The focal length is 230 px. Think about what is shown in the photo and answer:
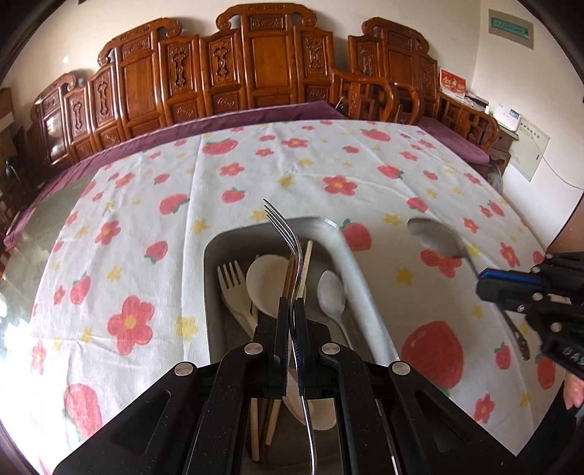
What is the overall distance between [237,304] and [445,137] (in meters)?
1.16

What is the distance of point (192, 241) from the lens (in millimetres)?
259

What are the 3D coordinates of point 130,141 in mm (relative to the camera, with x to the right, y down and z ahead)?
(-824, -544, 828)

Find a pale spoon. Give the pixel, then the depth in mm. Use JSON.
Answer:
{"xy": [265, 283], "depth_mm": 194}

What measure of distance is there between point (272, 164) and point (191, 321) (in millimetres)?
288

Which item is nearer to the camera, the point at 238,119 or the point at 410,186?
the point at 410,186

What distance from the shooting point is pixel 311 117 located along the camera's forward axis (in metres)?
0.84

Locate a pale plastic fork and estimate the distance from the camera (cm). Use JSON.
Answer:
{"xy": [230, 278], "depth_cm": 19.9}

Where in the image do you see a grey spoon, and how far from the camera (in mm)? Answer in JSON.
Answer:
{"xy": [330, 292], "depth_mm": 199}

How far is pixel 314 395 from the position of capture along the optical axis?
0.07m

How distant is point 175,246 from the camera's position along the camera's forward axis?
0.834 ft

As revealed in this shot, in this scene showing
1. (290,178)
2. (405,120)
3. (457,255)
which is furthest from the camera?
(405,120)

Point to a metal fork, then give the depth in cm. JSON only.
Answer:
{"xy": [283, 228], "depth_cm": 16.8}

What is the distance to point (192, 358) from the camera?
0.563ft

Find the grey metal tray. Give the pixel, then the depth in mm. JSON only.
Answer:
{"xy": [350, 256], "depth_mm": 178}

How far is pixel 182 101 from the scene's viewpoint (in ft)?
2.81

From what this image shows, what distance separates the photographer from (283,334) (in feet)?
0.29

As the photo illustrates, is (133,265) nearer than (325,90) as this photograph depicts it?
Yes

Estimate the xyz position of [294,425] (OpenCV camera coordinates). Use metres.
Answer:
(0.002, 0.140, 0.137)

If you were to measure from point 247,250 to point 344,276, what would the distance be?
0.09 m

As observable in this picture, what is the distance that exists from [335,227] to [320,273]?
55 mm

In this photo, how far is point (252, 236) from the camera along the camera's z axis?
0.676ft
